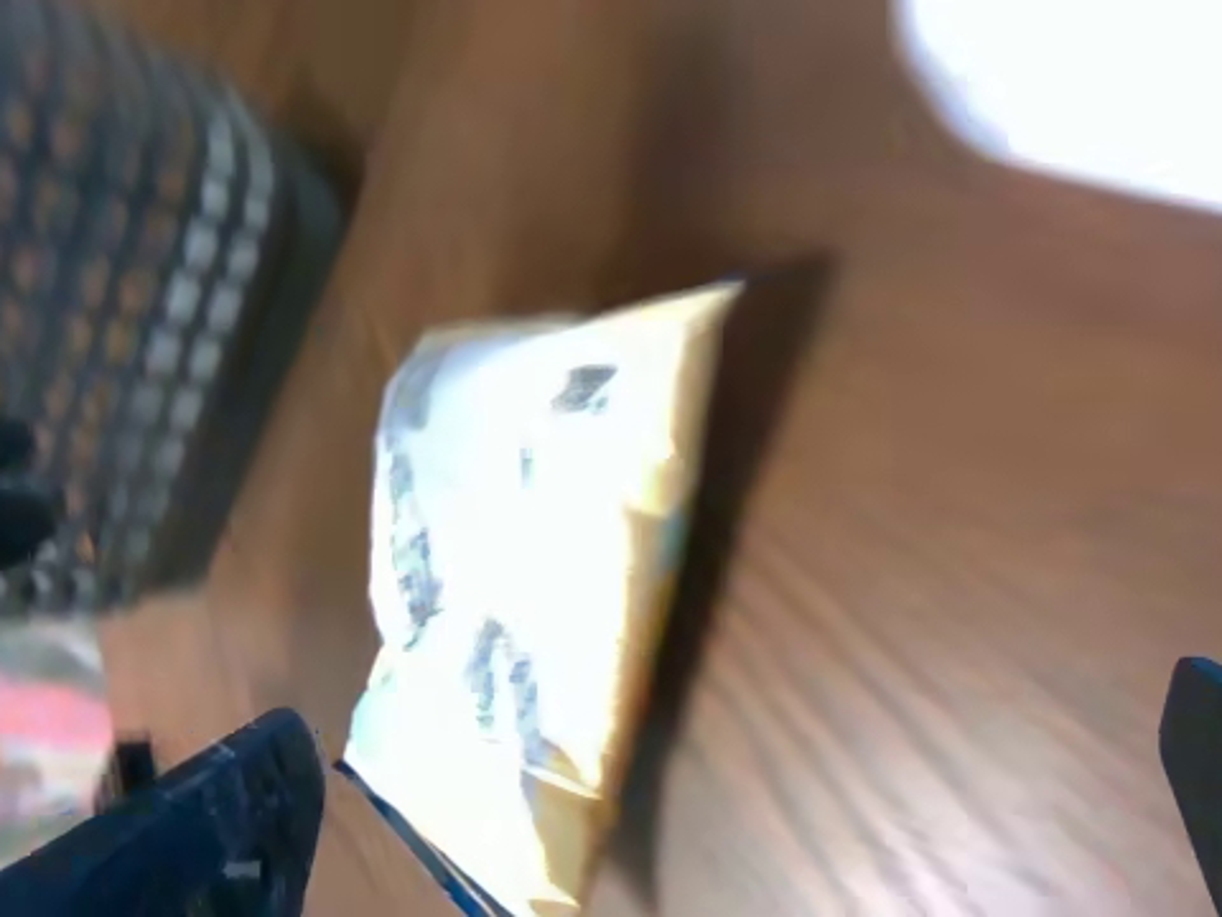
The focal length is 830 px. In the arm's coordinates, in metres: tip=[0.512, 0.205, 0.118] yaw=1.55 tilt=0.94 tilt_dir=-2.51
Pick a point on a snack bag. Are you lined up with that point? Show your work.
Snack bag: at (546, 411)
Going straight down, the gripper lands at: (1069, 722)
Gap right in the image ≈ -0.123 m
Gap up in the image ≈ 0.084 m
Image right, in the arm's axes = (cos(yaw), sin(yaw)) = (cos(1.55), sin(1.55)) = (0.021, 1.000)
Image up, in the arm's axes = (-sin(yaw), cos(yaw)) = (-1.000, 0.021)
Move = gap right × image right + gap up × image up = -0.123 × (0.021, 1.000) + 0.084 × (-1.000, 0.021) = (-0.087, -0.121) m
Goal = tip + move = (0.512, 0.205) + (-0.087, -0.121) = (0.425, 0.084) m
Length of the move = √((-0.087)² + (-0.121)²) = 0.149 m
Lined up (within 0.02 m)? 0.149 ≥ 0.02, so no
